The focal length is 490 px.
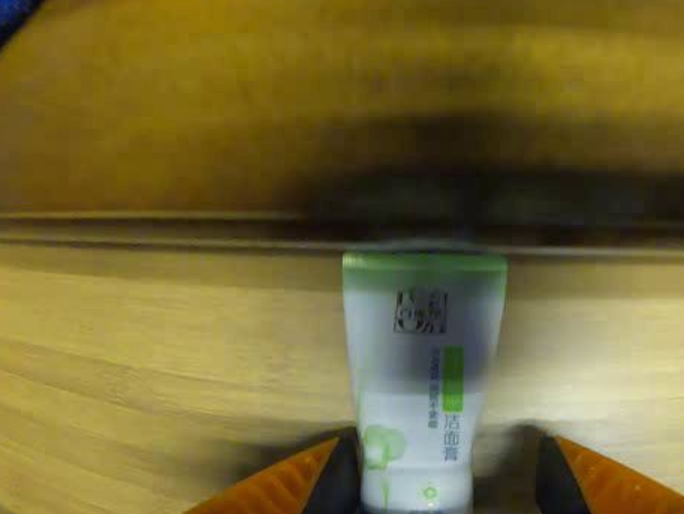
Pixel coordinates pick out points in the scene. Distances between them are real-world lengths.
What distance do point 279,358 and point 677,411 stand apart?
0.445 feet

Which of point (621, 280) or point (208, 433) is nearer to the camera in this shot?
point (621, 280)

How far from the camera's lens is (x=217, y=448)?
0.520 feet

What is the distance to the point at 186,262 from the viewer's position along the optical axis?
17.9cm

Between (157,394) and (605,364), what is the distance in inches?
6.21

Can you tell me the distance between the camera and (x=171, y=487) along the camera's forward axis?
0.158m

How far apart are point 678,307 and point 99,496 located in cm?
23.9

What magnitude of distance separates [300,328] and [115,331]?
0.258 ft

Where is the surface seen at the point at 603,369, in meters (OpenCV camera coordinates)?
(0.082, 0.042, 0.136)

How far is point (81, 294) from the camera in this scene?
0.614ft

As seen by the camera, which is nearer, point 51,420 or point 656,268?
point 656,268

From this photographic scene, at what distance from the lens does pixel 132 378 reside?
0.566 feet

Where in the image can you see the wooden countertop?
(440, 71)

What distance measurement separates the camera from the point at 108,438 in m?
0.168

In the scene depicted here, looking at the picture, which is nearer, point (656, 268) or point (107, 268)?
point (656, 268)

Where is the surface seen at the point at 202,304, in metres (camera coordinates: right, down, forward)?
(-0.051, 0.020, 0.174)

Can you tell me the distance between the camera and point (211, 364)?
167mm

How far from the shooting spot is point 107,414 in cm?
17.1
